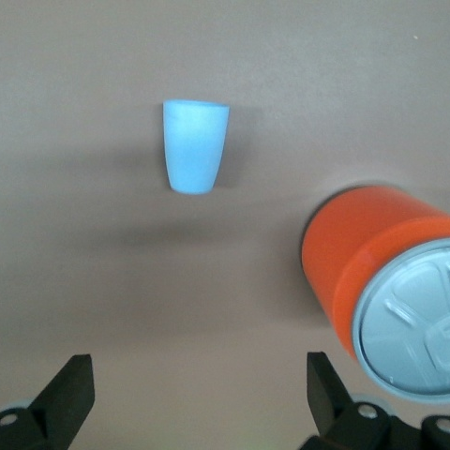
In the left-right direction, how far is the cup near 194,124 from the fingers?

That's 0.8 in to the left.

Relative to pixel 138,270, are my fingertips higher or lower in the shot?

In the shot, the fingertips appear lower than pixel 138,270.

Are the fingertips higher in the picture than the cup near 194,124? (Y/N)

N.

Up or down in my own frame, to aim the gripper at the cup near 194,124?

Go up.

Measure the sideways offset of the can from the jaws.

7.1 in to the right or so.

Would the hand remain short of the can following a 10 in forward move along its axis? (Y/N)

N

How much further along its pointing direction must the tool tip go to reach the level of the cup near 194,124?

10.2 in more.

